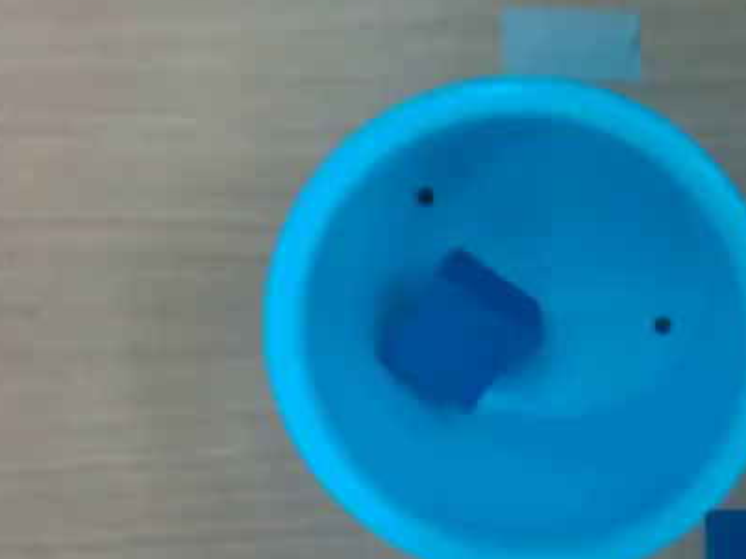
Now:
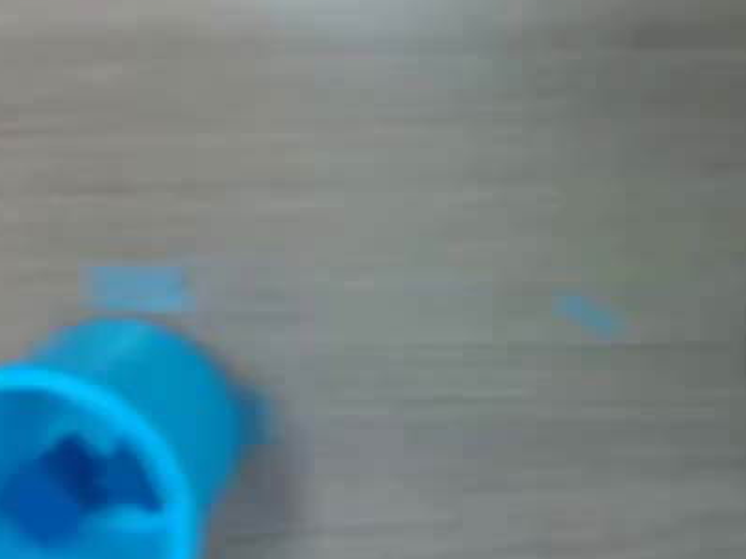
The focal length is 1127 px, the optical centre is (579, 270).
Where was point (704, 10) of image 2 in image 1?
out of view
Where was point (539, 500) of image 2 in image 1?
out of view
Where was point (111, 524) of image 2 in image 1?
[522, 408]
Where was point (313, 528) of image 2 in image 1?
out of view
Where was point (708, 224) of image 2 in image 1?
out of view
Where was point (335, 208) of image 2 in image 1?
out of view
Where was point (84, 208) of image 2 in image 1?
out of view
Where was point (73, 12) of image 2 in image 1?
out of view
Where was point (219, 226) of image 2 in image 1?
out of view
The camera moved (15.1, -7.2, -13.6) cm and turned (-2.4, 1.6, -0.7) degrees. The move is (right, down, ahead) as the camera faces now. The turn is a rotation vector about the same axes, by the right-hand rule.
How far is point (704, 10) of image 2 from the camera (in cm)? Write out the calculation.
In image 1: out of view, so can't triangulate
Depth ~ 37.4 cm
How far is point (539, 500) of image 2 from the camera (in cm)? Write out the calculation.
In image 1: out of view, so can't triangulate
Depth ~ 43.1 cm
